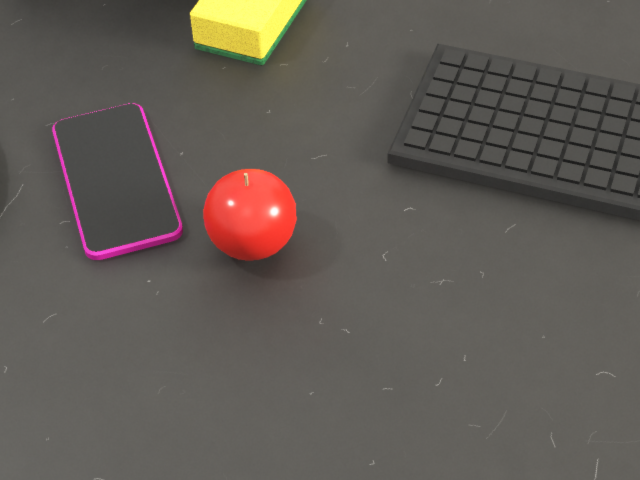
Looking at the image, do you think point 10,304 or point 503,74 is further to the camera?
point 503,74

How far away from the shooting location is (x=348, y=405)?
32.36 inches

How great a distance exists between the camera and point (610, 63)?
1.03 metres

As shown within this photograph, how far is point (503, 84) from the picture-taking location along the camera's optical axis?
0.99 metres

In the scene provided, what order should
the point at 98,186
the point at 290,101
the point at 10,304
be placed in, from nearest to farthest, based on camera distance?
the point at 10,304 → the point at 98,186 → the point at 290,101

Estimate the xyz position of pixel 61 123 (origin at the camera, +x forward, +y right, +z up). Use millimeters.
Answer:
(992, -197, 89)

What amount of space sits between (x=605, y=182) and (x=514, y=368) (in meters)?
0.17

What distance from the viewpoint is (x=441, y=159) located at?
0.94 meters

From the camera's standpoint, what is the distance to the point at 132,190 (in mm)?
943

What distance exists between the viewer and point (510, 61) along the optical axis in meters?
1.01

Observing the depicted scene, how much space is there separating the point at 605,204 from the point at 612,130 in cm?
6.9

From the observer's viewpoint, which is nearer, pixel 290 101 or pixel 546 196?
pixel 546 196

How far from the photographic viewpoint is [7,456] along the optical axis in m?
0.81

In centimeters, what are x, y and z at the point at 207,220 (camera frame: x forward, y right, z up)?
(88.0, -7.6, 1.3)

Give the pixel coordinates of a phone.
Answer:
[116,182]

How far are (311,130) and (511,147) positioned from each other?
0.15m

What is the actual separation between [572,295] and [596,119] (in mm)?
158

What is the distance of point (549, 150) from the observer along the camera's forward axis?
943 mm
